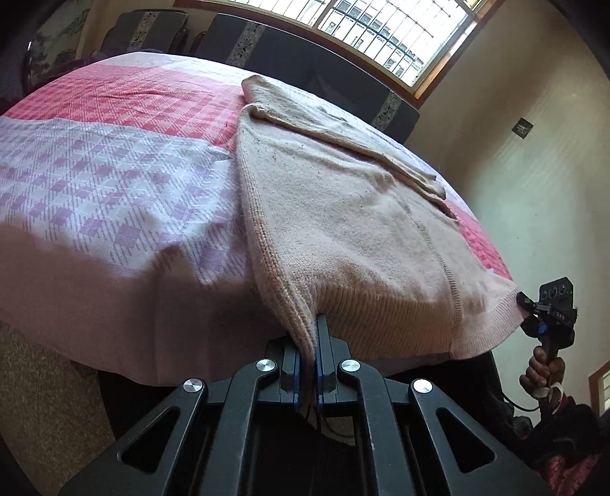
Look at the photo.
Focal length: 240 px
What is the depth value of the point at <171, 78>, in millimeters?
Roughly 256 mm from the viewpoint.
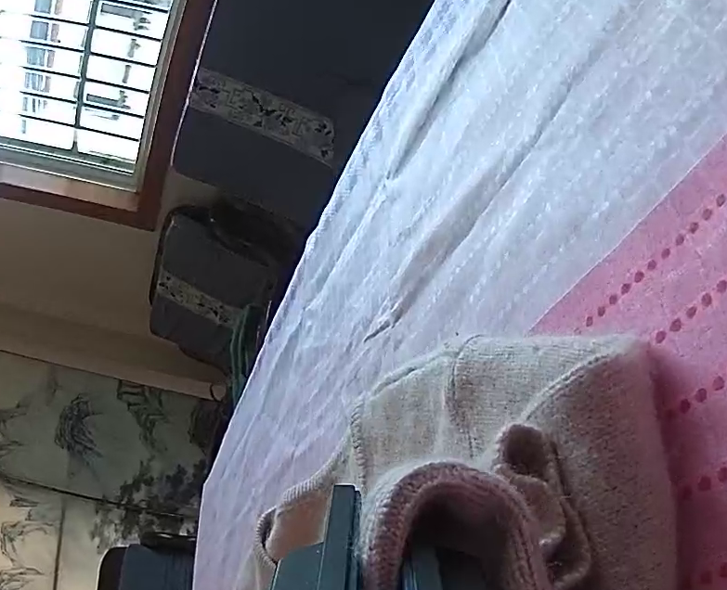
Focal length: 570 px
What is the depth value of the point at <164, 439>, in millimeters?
Roughly 2093 mm from the viewpoint.
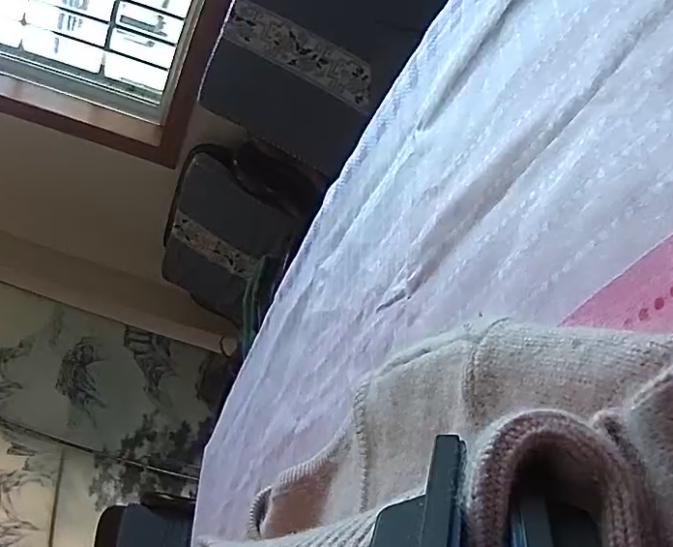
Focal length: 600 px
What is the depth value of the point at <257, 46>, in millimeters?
Roughly 1268 mm from the viewpoint.
